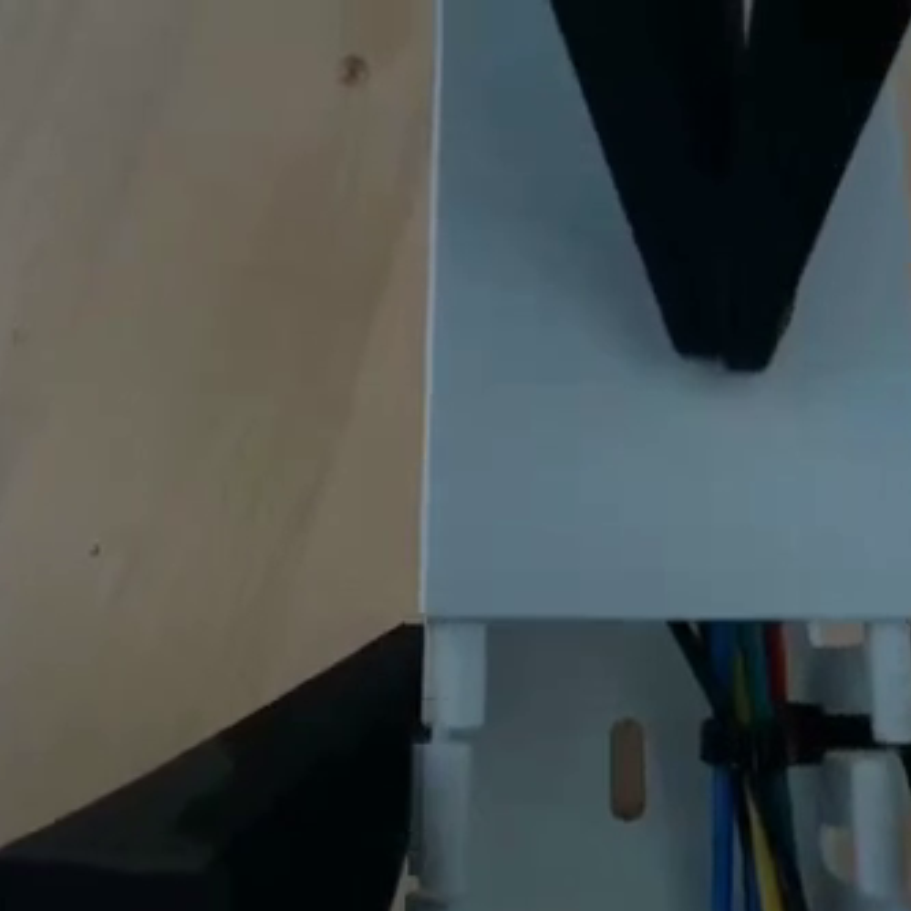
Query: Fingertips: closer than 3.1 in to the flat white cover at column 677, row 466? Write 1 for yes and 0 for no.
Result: 1
